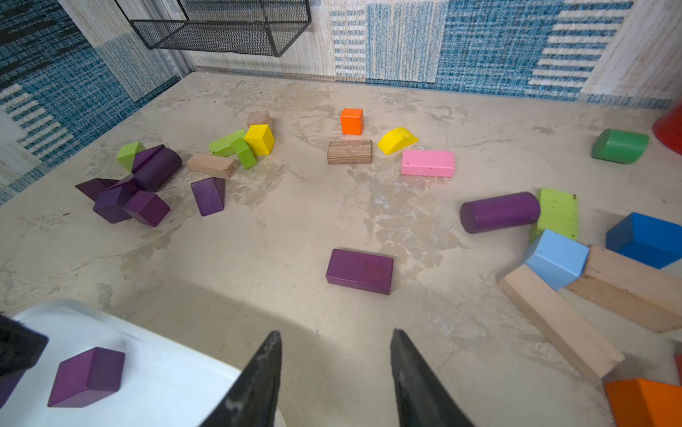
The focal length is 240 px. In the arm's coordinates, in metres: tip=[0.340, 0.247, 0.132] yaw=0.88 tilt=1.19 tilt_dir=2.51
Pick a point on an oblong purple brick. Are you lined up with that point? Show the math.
Oblong purple brick: pixel (360, 271)
Where the gripper would land, going straight down: (358, 391)
Offset right in the image ≈ 0.006 m
Offset up in the image ≈ 0.083 m
Image right, in the arm's axes = (cos(yaw), sin(yaw)) = (cos(0.88), sin(0.88)) = (0.637, 0.771)
Image up, in the arm's axes = (-sin(yaw), cos(yaw)) = (-0.771, 0.637)
Move = offset right × image right + offset up × image up = 0.006 × (0.637, 0.771) + 0.083 × (-0.771, 0.637) = (-0.060, 0.057) m
Goal = tip + move = (0.340, 0.247) + (-0.060, 0.057) = (0.280, 0.304) m
Distance to move = √((-0.060)² + 0.057²) = 0.083 m
Lined up (within 0.02 m)? 0.083 ≥ 0.02, so no
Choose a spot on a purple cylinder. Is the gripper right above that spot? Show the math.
Purple cylinder: pixel (500, 211)
Where the gripper would land, going straight down: (358, 391)
Offset right in the image ≈ 0.141 m
Offset up in the image ≈ 0.124 m
Image right, in the arm's axes = (cos(yaw), sin(yaw)) = (cos(0.88), sin(0.88)) = (0.637, 0.771)
Image up, in the arm's axes = (-sin(yaw), cos(yaw)) = (-0.771, 0.637)
Move = offset right × image right + offset up × image up = 0.141 × (0.637, 0.771) + 0.124 × (-0.771, 0.637) = (-0.006, 0.188) m
Goal = tip + move = (0.340, 0.247) + (-0.006, 0.188) = (0.334, 0.435) m
Distance to move = √((-0.006)² + 0.188²) = 0.188 m
Lined up (within 0.02 m)? 0.188 ≥ 0.02, so no
